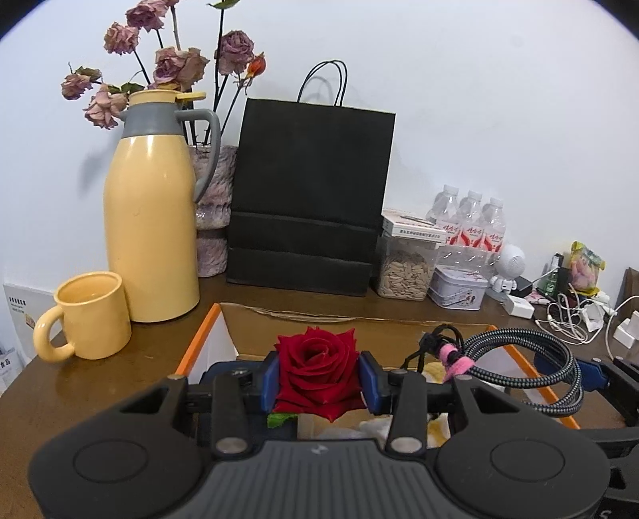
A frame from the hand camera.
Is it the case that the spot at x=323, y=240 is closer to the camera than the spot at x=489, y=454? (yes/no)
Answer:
no
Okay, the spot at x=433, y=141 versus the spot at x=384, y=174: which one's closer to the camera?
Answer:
spot at x=384, y=174
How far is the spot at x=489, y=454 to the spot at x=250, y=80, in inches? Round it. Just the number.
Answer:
16
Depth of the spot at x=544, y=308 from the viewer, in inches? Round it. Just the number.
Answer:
23
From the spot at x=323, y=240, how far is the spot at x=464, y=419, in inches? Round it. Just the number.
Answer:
17
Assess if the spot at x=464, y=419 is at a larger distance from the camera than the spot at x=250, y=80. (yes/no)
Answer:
no
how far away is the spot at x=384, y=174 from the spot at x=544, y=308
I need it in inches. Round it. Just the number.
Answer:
21
